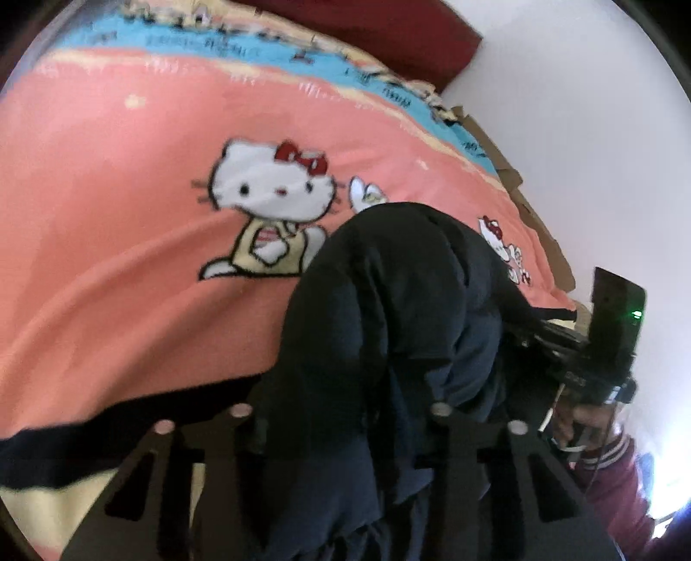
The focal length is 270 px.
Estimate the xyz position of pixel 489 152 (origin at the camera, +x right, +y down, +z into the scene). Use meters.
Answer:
(0.640, -0.603, 0.919)

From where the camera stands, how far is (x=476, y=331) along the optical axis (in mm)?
153

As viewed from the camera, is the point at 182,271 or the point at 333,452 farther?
the point at 182,271

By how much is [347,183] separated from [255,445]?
1.000 ft

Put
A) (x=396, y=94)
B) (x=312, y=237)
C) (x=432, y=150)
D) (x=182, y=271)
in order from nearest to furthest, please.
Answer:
(x=182, y=271) < (x=312, y=237) < (x=432, y=150) < (x=396, y=94)

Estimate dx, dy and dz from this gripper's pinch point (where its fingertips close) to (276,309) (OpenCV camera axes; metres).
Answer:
(-0.048, -0.021, 0.059)

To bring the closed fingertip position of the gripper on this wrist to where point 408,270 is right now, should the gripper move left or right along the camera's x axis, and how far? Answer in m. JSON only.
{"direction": "right", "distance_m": 0.033}

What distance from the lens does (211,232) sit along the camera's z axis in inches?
7.12

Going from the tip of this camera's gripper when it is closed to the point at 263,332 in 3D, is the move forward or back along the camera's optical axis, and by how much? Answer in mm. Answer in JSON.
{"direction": "forward", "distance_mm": 46}

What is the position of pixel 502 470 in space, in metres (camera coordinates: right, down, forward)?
(0.046, 0.052, 0.053)

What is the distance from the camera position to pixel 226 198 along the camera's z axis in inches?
8.01

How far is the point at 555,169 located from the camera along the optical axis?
27.71 inches

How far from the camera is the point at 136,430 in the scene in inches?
3.81

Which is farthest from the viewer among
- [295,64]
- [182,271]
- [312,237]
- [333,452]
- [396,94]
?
[396,94]

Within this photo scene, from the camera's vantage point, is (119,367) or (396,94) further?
(396,94)

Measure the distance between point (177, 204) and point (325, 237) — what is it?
0.451ft

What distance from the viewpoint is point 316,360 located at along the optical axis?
10.4cm

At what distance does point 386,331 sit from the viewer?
119 millimetres

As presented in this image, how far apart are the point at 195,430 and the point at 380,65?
1173mm

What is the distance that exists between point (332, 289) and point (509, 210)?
0.908 meters

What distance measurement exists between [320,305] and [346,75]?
2.365ft

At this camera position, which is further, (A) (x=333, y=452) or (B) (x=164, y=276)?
(B) (x=164, y=276)

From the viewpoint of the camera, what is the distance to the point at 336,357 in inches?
4.17

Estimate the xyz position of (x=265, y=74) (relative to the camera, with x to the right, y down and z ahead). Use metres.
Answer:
(-0.142, -0.398, 0.353)

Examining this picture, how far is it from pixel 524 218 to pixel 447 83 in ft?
2.837

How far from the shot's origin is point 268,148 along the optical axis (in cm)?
26.3

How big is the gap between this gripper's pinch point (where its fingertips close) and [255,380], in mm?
66
